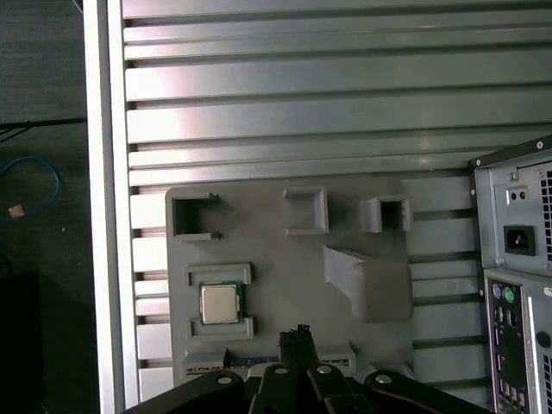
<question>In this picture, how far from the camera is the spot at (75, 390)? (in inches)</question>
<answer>44.6 in</answer>
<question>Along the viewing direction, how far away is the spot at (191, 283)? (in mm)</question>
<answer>298 mm</answer>
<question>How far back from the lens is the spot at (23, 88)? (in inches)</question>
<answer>46.7 in</answer>
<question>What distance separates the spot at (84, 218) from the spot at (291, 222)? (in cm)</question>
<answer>108.3 cm</answer>
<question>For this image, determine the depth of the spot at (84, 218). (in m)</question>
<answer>1.162 m</answer>
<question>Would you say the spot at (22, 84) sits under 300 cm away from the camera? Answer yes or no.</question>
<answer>Yes</answer>
